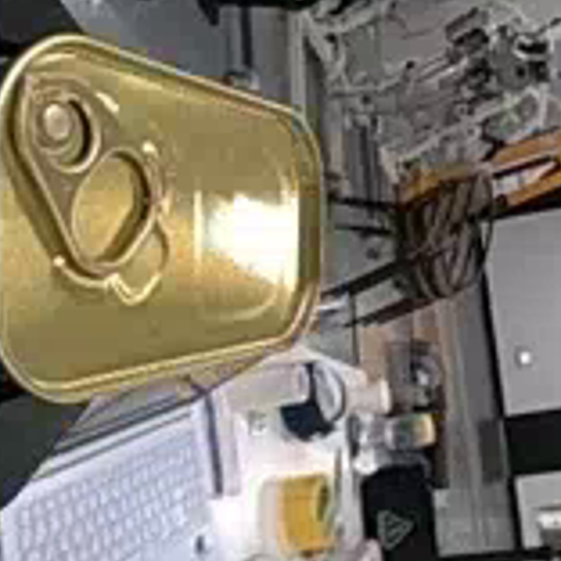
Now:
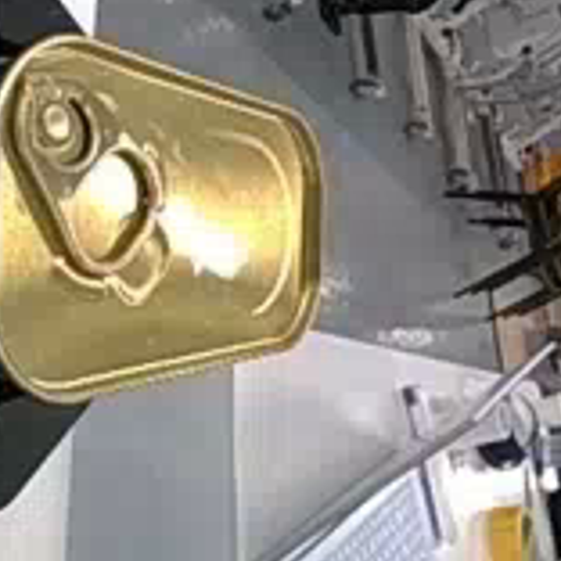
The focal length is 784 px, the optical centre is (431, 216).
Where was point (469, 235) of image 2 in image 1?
[335, 239]
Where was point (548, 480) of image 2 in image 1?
[363, 463]
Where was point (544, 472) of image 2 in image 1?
[360, 455]
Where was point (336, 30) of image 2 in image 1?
[213, 19]
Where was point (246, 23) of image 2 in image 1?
out of view
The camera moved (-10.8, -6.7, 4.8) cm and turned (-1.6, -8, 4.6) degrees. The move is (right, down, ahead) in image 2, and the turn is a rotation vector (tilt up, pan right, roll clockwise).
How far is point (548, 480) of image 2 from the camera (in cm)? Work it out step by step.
Match in image 1: (363, 463)
Lens distortion: small
Corrected for the turn = (363, 463) rotated by (1.6, 8, -4.6) degrees = (492, 439)
Disparity in x = 492 - 548 = -56 px
Pixels from centre = 492 - 431 = 61 px
Depth = (focal length * move right - pixels from centre * move ahead) / disparity = (784 * (-10.8) - 61 * 4.8) / (-56) = (-8467.2 - 292.8) / (-56) = -8760 / (-56) = 156.4 cm
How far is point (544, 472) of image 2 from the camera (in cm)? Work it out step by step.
Match in image 1: (360, 455)
Lens distortion: small
Corrected for the turn = (360, 455) rotated by (1.6, 8, -4.6) degrees = (488, 431)
Disparity in x = 488 - 544 = -56 px
Pixels from centre = 488 - 431 = 57 px
Depth = (focal length * move right - pixels from centre * move ahead) / disparity = (784 * (-10.8) - 57 * 4.8) / (-56) = (-8467.2 - 273.6) / (-56) = -8740.8 / (-56) = 156.1 cm
